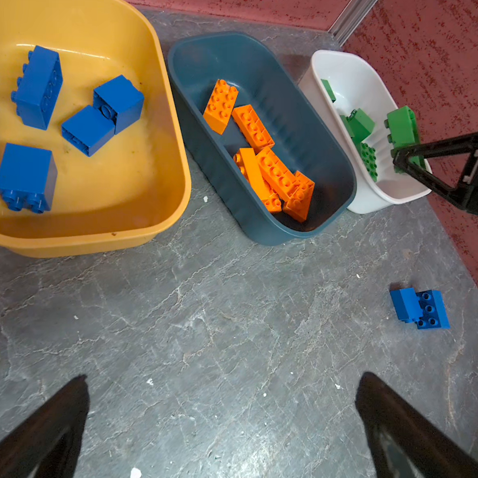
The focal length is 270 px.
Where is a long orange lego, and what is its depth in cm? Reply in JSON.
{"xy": [219, 108], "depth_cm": 34.4}
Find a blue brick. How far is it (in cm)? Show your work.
Location: (39, 84)
Edges: (24, 124), (49, 50)
Size in the image = sqrt((49 - 24)^2 + (124 - 50)^2) = 78 px
Physical size ≈ 7.0 cm
Distance from the camera = focal length * physical size / size in the image = 270 * 7.0 / 78 = 24.2 cm
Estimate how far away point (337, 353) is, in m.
0.319
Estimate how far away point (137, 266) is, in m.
0.259
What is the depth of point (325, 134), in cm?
34.8
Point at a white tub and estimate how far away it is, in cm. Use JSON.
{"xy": [359, 87], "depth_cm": 48.1}
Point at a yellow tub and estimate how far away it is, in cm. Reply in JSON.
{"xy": [123, 191], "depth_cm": 27.6}
